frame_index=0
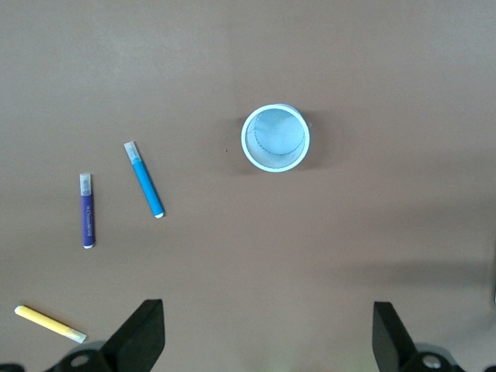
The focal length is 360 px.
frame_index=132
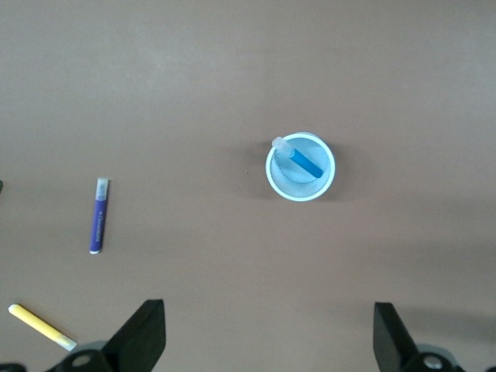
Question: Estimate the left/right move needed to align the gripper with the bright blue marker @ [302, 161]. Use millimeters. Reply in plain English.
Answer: That's 23 millimeters right.

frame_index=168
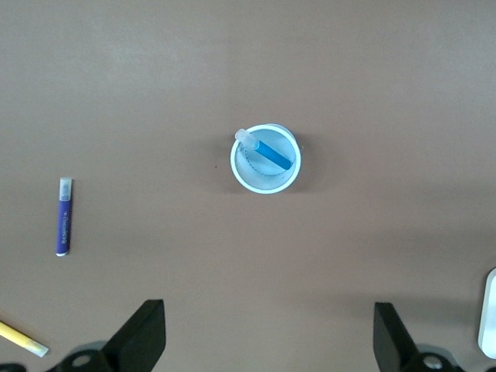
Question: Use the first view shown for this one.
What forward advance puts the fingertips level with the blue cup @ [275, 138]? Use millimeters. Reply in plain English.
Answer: Around 399 millimeters forward.

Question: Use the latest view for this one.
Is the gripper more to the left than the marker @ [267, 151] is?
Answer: no

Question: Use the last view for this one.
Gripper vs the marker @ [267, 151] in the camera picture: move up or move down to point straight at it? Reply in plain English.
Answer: The answer is up.

